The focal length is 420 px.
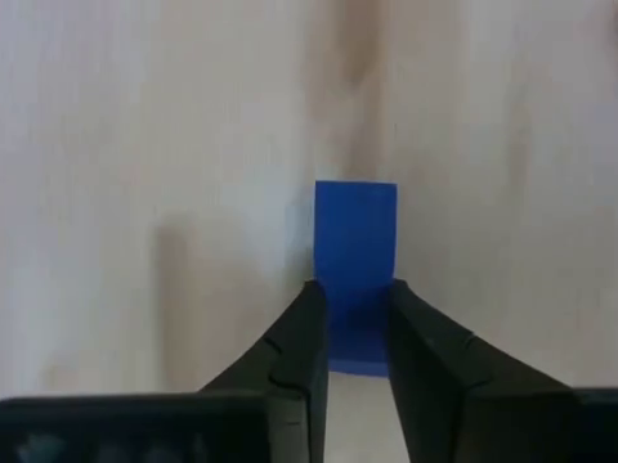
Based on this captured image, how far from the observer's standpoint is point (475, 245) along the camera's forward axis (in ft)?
0.33

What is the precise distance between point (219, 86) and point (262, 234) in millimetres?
40

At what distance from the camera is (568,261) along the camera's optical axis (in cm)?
9.8

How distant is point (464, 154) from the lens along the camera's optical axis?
0.10 metres

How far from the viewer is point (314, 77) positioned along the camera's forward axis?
10.6 cm

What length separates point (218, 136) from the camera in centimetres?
11.1

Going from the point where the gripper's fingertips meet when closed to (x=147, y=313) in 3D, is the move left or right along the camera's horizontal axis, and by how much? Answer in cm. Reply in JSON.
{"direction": "left", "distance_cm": 5.8}

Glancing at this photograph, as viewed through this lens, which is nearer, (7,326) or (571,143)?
(571,143)

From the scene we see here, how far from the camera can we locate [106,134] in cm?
11.6

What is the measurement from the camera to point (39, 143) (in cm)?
11.9

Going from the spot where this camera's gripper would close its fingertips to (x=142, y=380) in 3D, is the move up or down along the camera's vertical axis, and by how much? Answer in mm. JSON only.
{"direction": "down", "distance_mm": 24}

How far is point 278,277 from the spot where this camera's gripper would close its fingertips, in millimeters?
23

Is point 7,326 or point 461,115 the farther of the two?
point 7,326

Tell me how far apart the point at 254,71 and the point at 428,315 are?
0.242ft

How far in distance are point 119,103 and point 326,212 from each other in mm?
67

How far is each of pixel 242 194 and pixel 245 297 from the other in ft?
0.09

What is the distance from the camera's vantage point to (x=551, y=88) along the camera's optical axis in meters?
0.10

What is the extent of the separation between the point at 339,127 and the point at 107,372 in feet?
0.30

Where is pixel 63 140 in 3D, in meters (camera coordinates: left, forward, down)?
(0.068, 0.118, -0.025)

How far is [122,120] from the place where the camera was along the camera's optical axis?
0.376ft

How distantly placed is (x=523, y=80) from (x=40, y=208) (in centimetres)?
13.2

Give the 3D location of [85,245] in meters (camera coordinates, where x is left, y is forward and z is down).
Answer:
(0.062, 0.118, 0.004)

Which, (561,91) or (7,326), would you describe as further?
(7,326)

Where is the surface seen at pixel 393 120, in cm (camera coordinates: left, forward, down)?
(-2.1, 10.3, -2.8)

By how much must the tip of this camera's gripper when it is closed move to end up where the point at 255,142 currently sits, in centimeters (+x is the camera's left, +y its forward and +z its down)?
(2.8, 0.0, -4.1)
